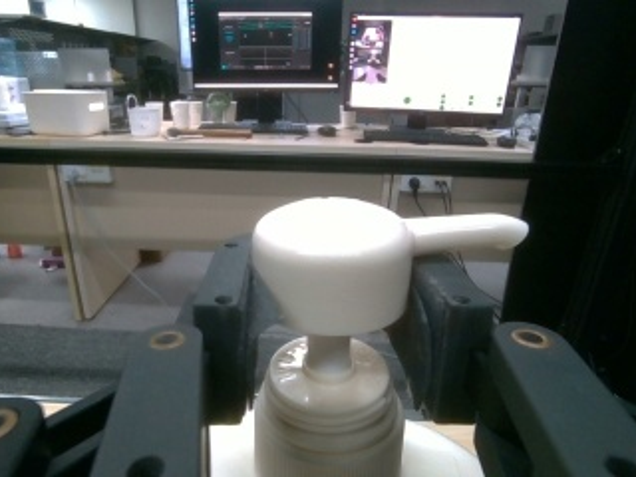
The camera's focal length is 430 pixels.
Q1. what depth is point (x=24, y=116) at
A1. 1480mm

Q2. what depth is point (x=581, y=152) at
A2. 1050mm

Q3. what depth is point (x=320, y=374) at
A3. 90mm

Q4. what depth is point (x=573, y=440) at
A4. 53mm

